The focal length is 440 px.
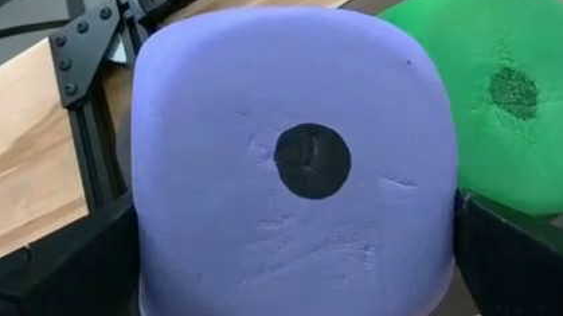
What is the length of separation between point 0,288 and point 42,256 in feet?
0.034

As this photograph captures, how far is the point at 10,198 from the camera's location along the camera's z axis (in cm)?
33.4

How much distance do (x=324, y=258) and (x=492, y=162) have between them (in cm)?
6.7

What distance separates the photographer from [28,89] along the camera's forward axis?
0.347m

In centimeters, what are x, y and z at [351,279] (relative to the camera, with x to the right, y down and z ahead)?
(1.5, 2.6, 9.7)

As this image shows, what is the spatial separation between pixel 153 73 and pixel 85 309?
4.9 cm

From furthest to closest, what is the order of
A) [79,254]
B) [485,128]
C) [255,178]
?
[485,128]
[255,178]
[79,254]

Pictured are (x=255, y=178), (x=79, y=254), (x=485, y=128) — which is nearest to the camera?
(x=79, y=254)

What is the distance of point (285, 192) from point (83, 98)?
258 mm

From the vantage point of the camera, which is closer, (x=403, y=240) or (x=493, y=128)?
(x=403, y=240)

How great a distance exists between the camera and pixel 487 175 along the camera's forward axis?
0.428 ft

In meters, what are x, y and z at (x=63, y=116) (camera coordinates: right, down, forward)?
(-0.170, -0.032, 0.329)

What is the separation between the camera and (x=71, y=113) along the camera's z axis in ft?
1.009

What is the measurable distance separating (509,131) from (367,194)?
63 millimetres

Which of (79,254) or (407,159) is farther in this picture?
(407,159)

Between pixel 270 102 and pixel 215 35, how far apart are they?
1.9cm

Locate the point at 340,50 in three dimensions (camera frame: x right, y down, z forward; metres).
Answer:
(0.013, -0.024, 0.095)

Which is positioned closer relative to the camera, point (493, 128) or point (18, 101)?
point (493, 128)

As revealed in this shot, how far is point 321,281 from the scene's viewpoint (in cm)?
9.6

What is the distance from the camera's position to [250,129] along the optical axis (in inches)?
3.67

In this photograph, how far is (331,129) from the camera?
95 millimetres

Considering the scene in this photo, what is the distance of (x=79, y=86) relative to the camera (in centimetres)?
30.3

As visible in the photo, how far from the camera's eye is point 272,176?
94 millimetres
